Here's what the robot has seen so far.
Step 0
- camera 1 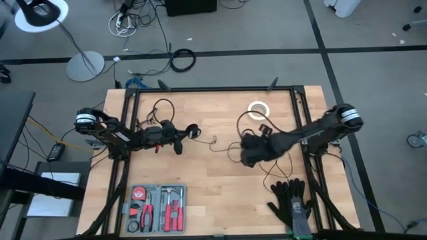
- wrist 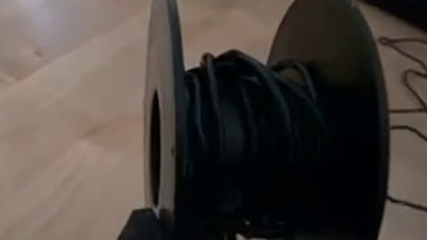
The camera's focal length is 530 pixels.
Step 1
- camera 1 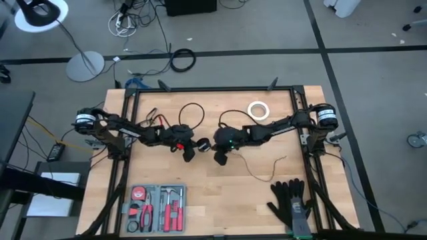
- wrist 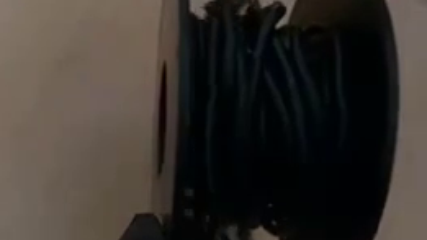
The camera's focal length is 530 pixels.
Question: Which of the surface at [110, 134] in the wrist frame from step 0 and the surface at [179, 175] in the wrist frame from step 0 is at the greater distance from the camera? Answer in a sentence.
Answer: The surface at [110, 134] in the wrist frame from step 0 is deeper.

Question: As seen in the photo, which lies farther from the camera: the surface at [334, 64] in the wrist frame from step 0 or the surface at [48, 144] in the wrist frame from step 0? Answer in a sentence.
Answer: The surface at [48, 144] in the wrist frame from step 0 is further.

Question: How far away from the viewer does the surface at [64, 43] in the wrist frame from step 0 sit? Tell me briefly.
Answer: About 29.3 centimetres.

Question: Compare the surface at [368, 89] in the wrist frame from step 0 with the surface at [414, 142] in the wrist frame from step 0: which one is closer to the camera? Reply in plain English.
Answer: Closer: the surface at [368, 89] in the wrist frame from step 0

